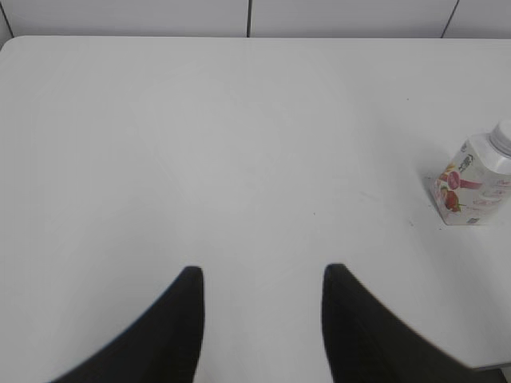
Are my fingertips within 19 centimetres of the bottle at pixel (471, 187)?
no
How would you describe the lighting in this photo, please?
Bright and fairly even.
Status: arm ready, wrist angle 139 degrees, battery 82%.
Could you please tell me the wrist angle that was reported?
The reported wrist angle is 139 degrees.
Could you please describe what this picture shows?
A mostly empty white surface with a small white carton bearing red fruit pictures at the right edge, and two dark gripper tips at the bottom.
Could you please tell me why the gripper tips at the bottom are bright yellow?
The gripper tips are actually dark, not bright yellow.
